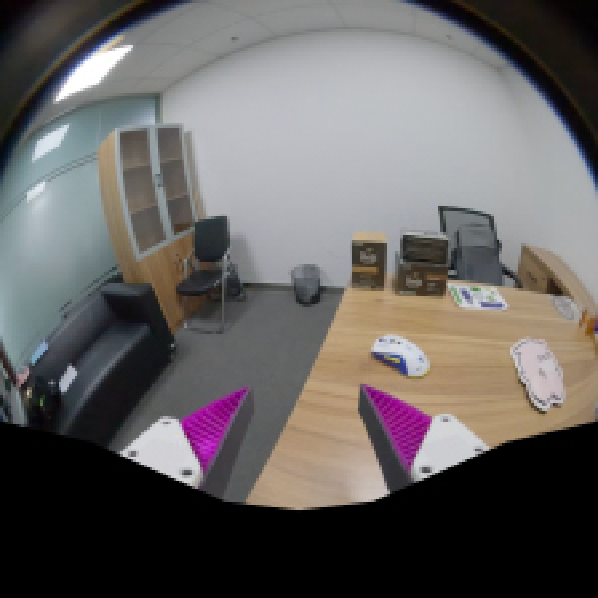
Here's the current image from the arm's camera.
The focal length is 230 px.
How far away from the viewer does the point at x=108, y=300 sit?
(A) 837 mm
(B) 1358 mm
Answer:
B
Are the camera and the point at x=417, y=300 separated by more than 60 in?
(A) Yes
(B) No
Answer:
B
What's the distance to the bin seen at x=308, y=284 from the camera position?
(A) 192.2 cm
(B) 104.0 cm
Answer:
A
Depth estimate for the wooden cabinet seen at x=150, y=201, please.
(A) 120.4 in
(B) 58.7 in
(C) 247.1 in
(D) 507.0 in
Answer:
B
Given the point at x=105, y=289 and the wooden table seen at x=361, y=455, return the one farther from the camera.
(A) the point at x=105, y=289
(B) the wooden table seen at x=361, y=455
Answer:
A
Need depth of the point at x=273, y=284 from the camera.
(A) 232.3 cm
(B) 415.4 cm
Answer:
A
